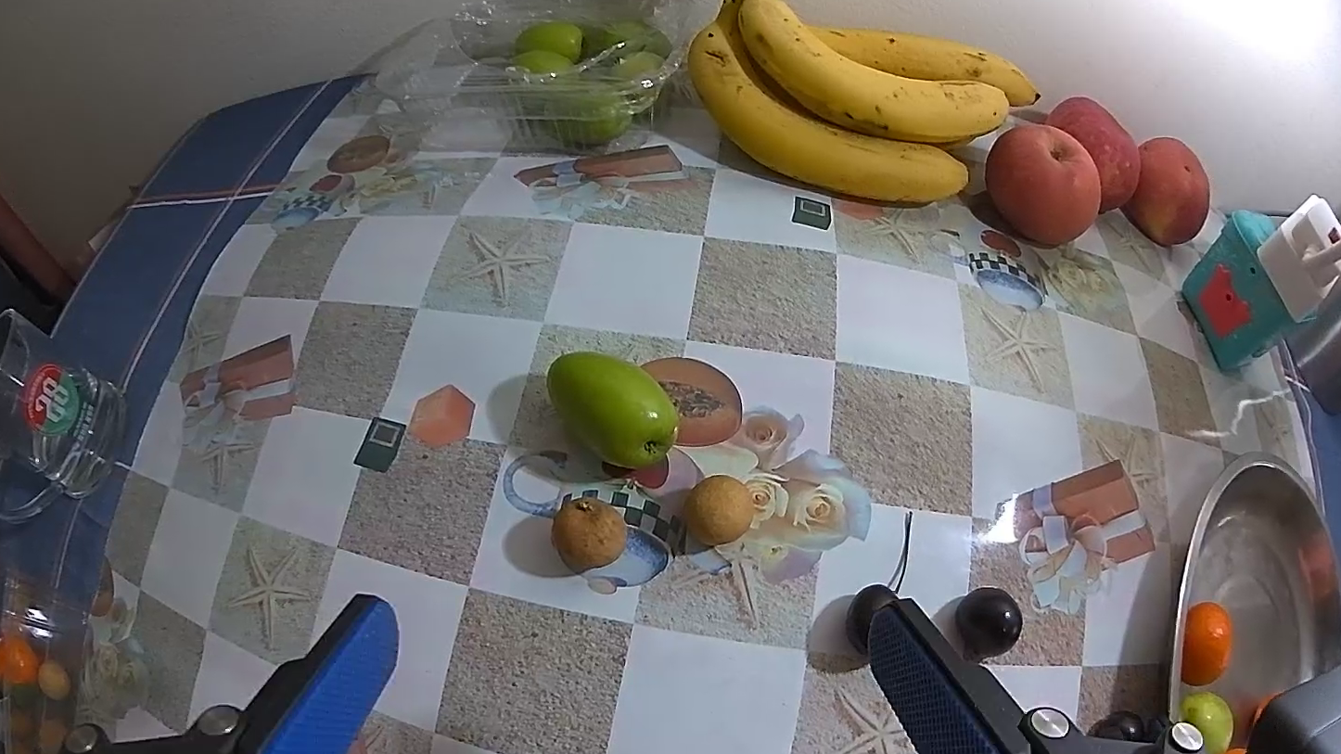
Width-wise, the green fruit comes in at 0.038 m.
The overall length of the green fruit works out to 0.057 m.
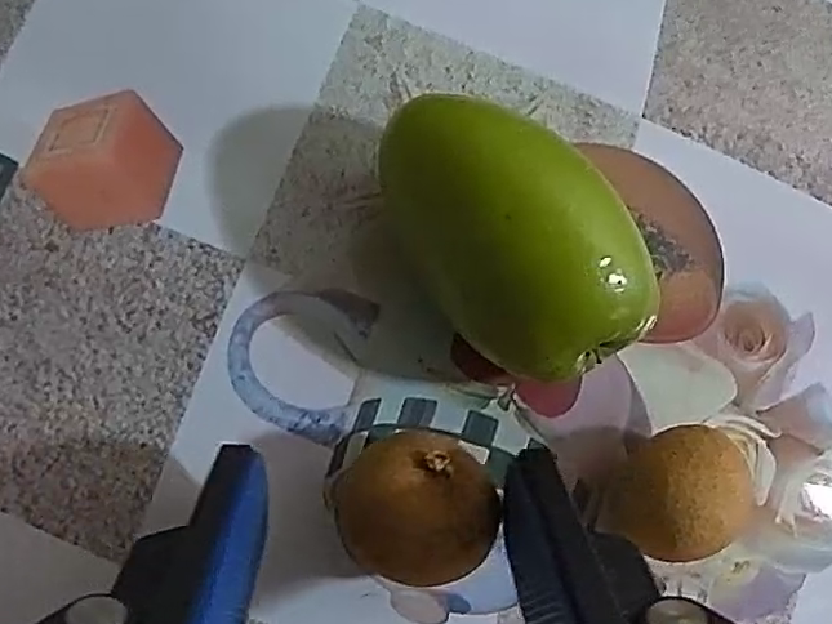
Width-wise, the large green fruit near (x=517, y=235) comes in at 0.034 m.
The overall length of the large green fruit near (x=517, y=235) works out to 0.053 m.
